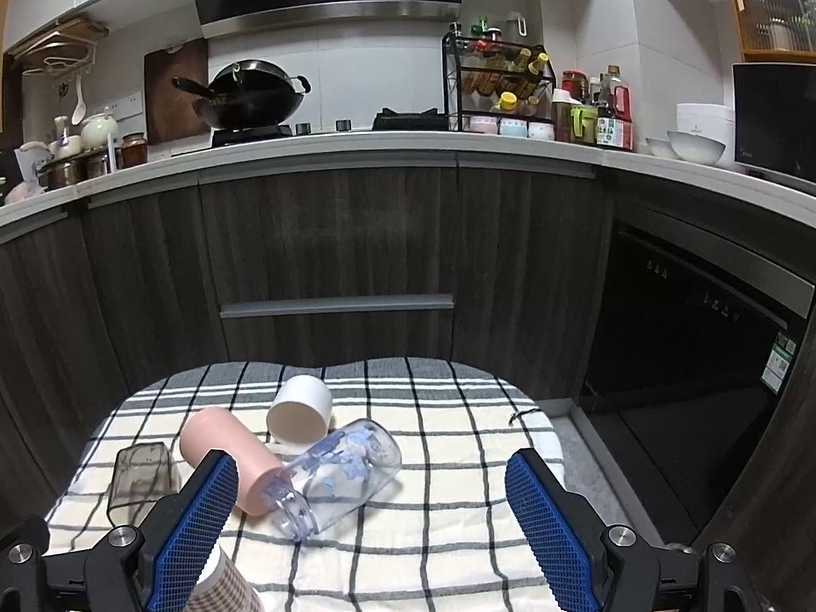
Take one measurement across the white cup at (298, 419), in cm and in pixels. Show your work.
Real size ≈ 8.3 cm
Endpoints: (285, 444), (320, 380)
Size in pixels = √((320 − 285)² + (444 − 380)²) = 73 px
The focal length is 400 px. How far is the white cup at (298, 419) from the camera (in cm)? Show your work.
Depth = focal length × real size / size in pixels = 400 × 8.3 / 73 = 45.5 cm
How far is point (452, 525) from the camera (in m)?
0.335
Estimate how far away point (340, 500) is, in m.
0.316
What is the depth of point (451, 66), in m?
1.110
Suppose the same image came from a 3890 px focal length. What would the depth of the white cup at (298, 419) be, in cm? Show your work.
Depth = focal length × real size / size in pixels = 3890 × 8.3 / 73 = 442.3 cm
